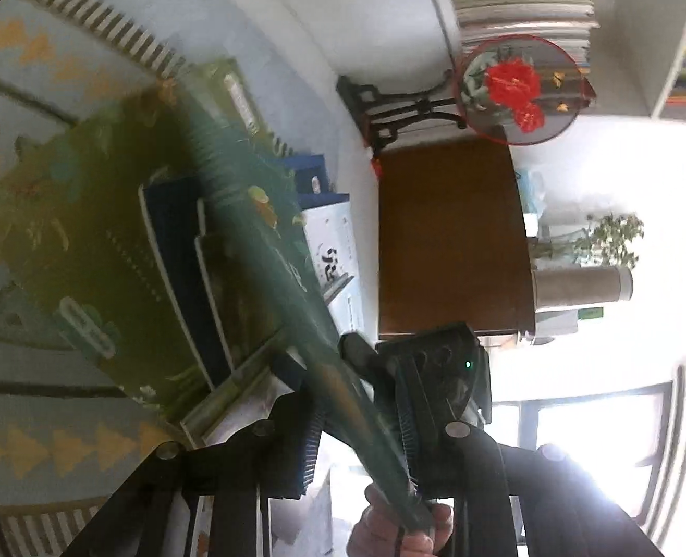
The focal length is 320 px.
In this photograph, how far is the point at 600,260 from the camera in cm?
83.4

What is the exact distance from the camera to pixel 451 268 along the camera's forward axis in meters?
0.494

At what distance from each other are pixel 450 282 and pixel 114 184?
1.524ft

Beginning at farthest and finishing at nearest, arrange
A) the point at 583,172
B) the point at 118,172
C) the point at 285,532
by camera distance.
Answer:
1. the point at 583,172
2. the point at 285,532
3. the point at 118,172

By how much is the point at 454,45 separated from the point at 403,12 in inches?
3.50

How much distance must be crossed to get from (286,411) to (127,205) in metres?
0.135

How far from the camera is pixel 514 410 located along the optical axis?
4.939 ft

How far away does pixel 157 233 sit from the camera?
15.3cm

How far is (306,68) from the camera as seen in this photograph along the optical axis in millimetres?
329

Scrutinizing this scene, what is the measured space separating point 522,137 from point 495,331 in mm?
322

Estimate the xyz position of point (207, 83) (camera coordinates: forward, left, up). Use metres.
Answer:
(0.186, 0.100, 0.141)

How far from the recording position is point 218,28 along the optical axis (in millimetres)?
193

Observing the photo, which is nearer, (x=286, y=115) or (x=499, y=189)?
(x=286, y=115)

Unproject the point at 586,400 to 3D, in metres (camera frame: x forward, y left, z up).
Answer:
(1.305, -1.348, -0.682)

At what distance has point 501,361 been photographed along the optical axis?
1537 millimetres

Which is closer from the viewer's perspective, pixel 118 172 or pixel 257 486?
pixel 257 486

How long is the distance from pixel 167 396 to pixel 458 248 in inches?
18.21

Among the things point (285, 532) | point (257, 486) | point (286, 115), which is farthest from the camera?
point (286, 115)

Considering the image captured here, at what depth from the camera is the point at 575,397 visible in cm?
133.2

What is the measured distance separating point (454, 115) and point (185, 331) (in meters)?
0.471

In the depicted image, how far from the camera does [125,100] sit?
0.430ft

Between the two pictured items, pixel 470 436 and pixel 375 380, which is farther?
pixel 375 380

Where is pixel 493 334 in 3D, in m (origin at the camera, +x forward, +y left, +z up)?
(0.446, -0.230, -0.086)
